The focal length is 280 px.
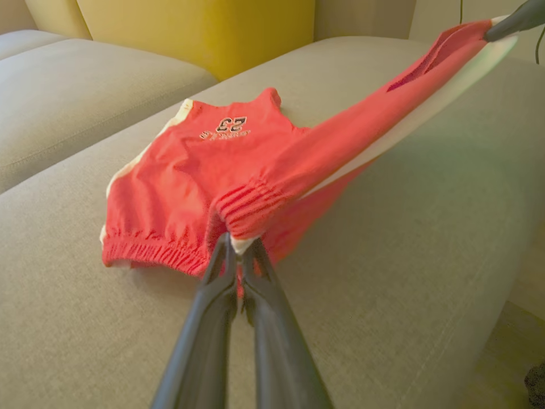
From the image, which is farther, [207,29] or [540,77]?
[207,29]

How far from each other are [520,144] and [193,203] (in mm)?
382

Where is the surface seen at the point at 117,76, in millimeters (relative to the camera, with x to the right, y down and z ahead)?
(-397, -330, 660)

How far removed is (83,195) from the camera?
0.951ft

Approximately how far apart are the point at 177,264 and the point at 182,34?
0.742m

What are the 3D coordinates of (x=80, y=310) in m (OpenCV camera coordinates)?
(-0.145, 0.081, 0.196)

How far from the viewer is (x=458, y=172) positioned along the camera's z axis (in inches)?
12.14

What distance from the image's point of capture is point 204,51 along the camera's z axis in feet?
2.292

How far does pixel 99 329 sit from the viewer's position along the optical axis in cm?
18.7

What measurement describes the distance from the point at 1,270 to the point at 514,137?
568 millimetres

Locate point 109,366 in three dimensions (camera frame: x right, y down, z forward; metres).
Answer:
(-0.107, 0.107, 0.172)

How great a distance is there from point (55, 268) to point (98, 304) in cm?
6.4

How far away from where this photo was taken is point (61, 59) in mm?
842

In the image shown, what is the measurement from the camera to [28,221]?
0.873 ft

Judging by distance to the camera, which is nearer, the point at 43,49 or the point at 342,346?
the point at 342,346

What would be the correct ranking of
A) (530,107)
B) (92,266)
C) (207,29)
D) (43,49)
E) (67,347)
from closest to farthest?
1. (67,347)
2. (92,266)
3. (530,107)
4. (207,29)
5. (43,49)

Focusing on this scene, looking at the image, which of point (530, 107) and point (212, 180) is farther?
point (530, 107)

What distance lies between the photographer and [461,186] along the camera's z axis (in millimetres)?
297

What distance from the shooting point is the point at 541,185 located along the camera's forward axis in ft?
1.051

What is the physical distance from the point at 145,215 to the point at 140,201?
19mm

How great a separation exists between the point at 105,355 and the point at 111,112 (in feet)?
1.831

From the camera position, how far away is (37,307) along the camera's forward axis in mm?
197

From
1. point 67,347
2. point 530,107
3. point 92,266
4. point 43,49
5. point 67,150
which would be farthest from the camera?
point 43,49
